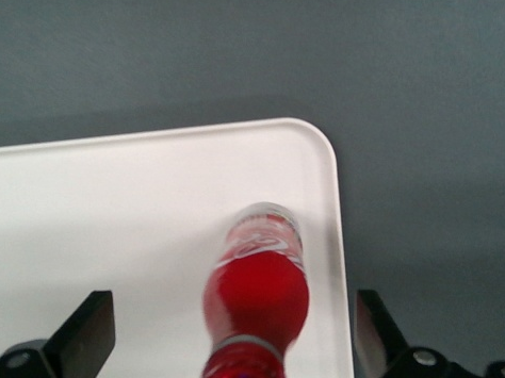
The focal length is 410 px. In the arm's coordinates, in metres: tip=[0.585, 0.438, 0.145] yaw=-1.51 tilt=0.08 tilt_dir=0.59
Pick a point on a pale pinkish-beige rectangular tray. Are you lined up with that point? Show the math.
Pale pinkish-beige rectangular tray: pixel (70, 220)
Spot straight below the gripper: (239, 265)
Gap right in the picture ~ -0.145 m
Gap up in the picture ~ -0.004 m
Picture right, in the arm's axes = (cos(yaw), sin(yaw)) = (cos(-1.51), sin(-1.51)) = (0.061, -0.998)
Picture up, in the arm's axes = (-sin(yaw), cos(yaw)) = (0.998, 0.061)
Move = gap right * picture right + gap up * picture up = -0.145 * (0.061, -0.998) + (-0.004) * (0.998, 0.061) = (-0.013, 0.144) m
Target = tip + move = (0.585, 0.438) + (-0.013, 0.144) = (0.572, 0.582) m
Length of the move = sqrt((-0.013)**2 + 0.144**2) = 0.145 m
Lined up (within 0.02 m)? 0.145 >= 0.02, so no
